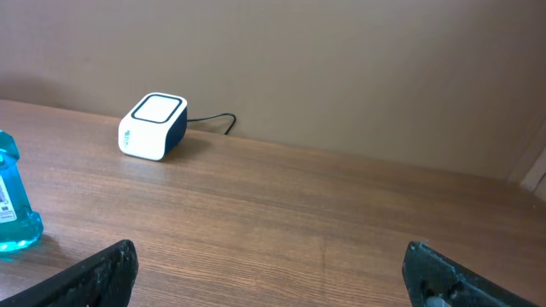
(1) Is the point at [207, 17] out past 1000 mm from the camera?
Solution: Nope.
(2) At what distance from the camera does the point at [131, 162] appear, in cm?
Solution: Around 47.3 cm.
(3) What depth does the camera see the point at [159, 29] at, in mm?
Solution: Depth: 556 mm.
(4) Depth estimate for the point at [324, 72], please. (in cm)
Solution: Approximately 56.4 cm.
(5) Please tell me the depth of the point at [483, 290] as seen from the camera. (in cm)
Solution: Approximately 6.2 cm.
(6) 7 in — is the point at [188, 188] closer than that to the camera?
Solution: Nope.
